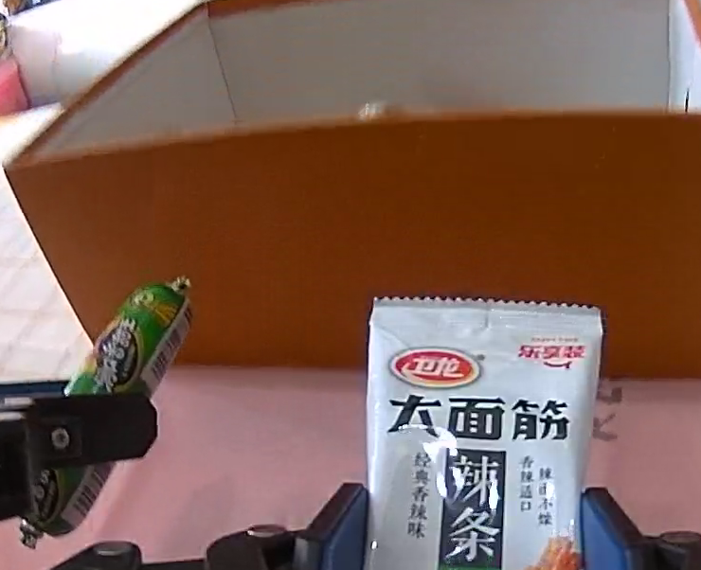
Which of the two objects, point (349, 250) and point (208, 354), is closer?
point (349, 250)

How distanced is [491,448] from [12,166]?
0.777ft

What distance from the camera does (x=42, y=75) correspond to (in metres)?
2.065

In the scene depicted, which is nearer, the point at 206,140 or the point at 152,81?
the point at 206,140

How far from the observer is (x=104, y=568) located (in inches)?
3.33

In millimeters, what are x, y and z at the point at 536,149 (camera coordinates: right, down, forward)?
(56, -43, 212)

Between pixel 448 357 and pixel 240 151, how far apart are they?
0.123 m

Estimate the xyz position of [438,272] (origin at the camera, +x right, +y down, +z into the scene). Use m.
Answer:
(0.031, -0.005, 0.254)

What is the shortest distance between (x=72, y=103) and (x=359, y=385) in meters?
0.195

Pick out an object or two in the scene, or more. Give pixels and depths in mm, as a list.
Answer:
- sausage (133,362): 197 mm
- white spicy-strip packet (478,485): 133 mm

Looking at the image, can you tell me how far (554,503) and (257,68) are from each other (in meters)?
0.384

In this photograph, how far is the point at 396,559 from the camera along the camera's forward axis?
127 mm

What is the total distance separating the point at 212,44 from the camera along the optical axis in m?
0.444

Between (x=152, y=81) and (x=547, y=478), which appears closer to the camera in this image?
(x=547, y=478)

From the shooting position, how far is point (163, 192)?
26.3 cm

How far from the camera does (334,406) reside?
289 mm

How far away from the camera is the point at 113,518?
26.8 centimetres

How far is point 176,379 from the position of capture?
324mm
